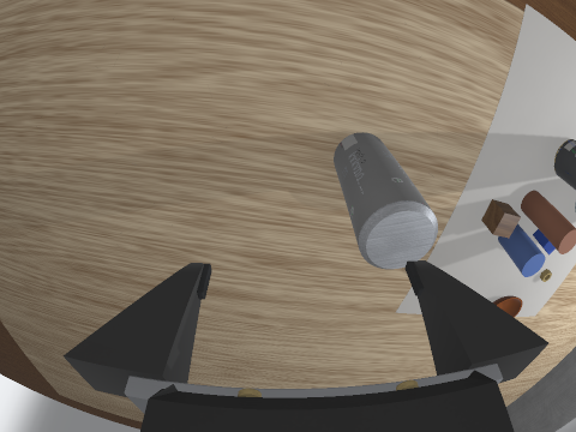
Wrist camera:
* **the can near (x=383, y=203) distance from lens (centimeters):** 17.6
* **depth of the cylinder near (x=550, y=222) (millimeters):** 267
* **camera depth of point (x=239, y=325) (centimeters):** 44.0
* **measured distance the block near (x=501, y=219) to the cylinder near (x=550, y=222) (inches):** 2.5
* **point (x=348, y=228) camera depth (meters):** 0.341
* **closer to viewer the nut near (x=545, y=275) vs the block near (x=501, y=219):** block
